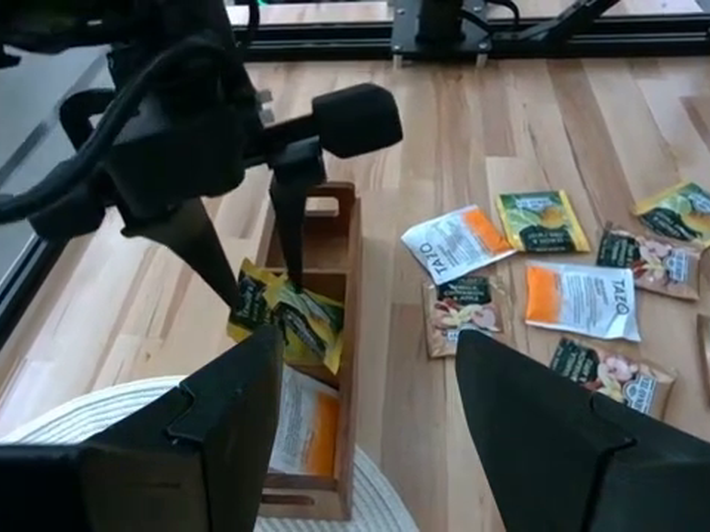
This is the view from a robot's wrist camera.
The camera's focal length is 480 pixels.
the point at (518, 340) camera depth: 36.8 centimetres
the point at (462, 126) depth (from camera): 54.3 centimetres
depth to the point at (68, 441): 32.9 centimetres
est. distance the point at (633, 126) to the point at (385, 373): 40.0 centimetres
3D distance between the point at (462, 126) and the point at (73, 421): 47.0 centimetres
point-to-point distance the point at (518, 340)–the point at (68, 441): 33.7 centimetres
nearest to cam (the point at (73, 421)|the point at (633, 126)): the point at (73, 421)
